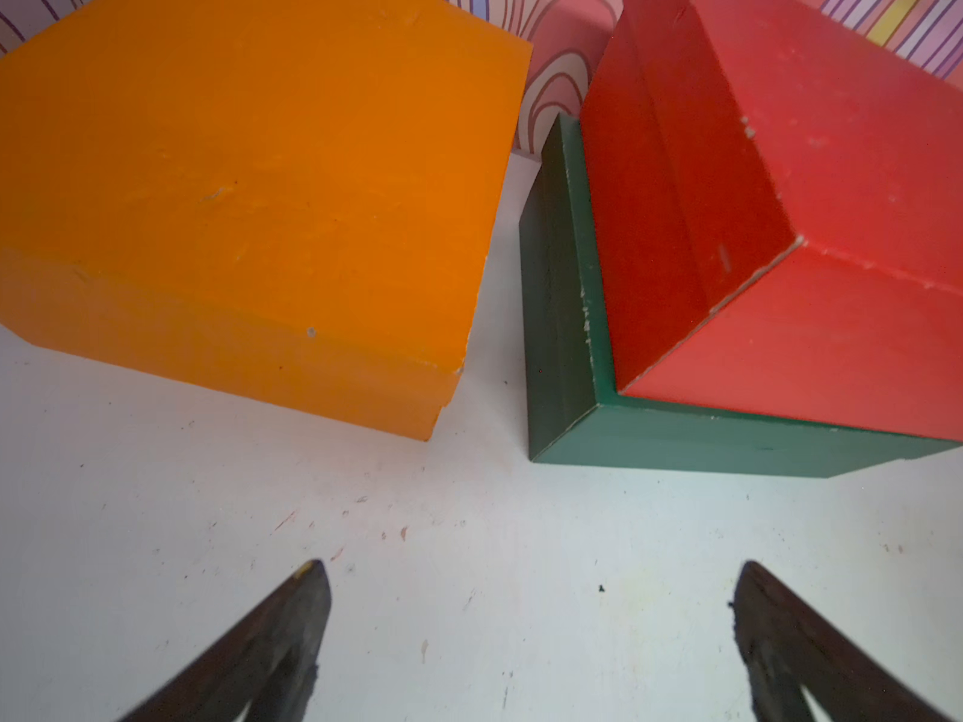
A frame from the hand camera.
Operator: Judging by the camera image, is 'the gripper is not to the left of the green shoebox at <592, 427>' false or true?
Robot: false
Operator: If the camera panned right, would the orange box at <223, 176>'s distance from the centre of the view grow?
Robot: yes
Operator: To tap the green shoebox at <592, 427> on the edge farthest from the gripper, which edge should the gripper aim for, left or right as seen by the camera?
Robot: right
